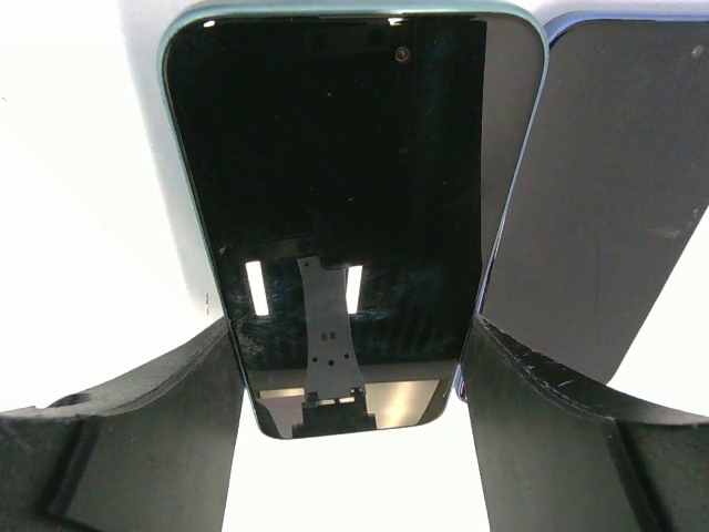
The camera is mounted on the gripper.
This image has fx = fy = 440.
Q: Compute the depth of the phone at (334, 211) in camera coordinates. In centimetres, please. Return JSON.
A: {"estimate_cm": 10.7}
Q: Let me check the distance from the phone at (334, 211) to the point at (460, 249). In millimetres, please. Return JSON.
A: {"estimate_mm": 37}
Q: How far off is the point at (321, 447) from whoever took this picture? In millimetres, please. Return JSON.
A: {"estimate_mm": 197}
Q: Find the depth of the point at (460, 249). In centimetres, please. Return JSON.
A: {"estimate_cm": 11.8}
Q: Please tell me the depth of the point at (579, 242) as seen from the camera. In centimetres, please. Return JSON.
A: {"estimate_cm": 13.8}
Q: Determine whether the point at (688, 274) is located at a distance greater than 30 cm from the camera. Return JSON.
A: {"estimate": false}
